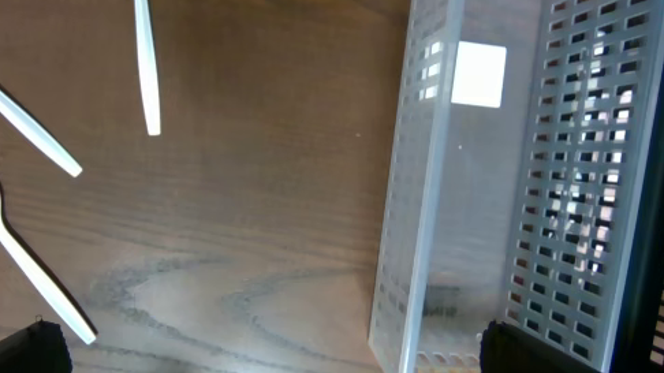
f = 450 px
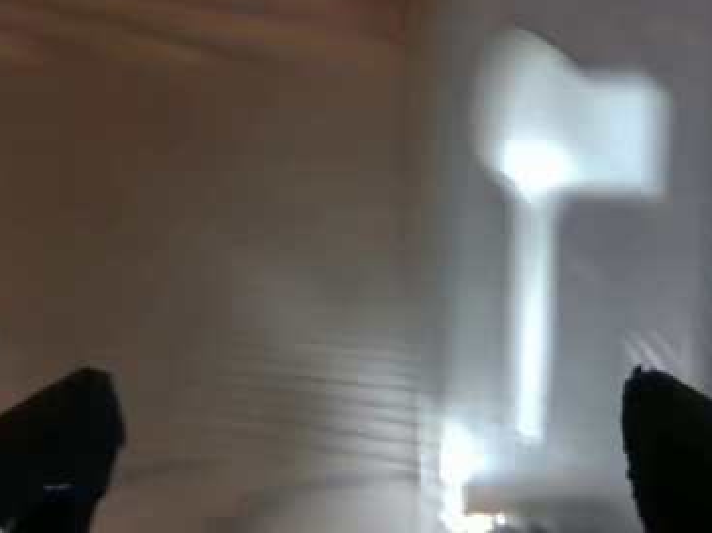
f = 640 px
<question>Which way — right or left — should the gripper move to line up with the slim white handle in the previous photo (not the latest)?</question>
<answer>left</answer>
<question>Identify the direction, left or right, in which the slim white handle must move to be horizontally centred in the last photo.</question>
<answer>left</answer>
